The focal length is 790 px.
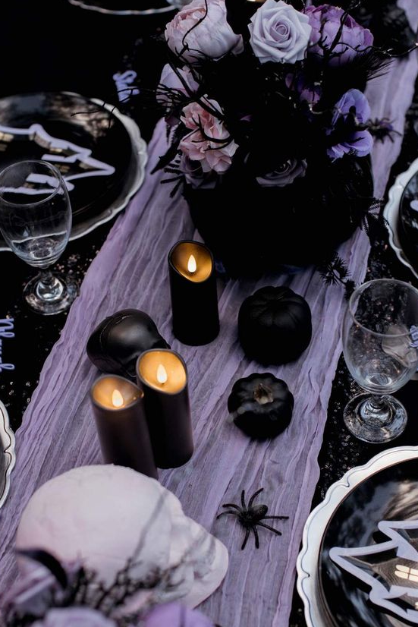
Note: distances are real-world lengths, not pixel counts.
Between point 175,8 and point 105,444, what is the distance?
1.24 m

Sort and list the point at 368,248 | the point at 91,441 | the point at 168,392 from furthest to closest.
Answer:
the point at 368,248 → the point at 91,441 → the point at 168,392

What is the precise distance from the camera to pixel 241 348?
4.41ft

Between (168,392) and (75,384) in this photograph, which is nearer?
(168,392)

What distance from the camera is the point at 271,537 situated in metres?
1.13

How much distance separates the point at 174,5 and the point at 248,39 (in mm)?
779

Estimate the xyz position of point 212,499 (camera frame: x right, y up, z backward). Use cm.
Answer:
(1, -28, -117)

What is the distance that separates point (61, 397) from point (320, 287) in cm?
50

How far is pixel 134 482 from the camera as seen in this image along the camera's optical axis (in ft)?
3.26

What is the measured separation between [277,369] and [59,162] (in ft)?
2.07

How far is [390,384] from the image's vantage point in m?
1.18

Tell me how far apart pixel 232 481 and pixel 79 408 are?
287 millimetres

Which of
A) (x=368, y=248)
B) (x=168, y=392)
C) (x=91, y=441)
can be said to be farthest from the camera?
(x=368, y=248)

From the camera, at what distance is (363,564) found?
104 cm

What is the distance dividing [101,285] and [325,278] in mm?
410

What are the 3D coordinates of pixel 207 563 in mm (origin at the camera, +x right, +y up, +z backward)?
(-2, -341, -1068)

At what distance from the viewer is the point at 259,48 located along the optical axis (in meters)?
1.13

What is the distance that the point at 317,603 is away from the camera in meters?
1.04

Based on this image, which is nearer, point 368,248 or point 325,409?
point 325,409

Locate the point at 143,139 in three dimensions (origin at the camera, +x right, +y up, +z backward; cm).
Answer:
(-14, 37, -169)

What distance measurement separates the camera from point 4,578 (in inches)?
43.8

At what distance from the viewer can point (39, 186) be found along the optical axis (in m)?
1.43
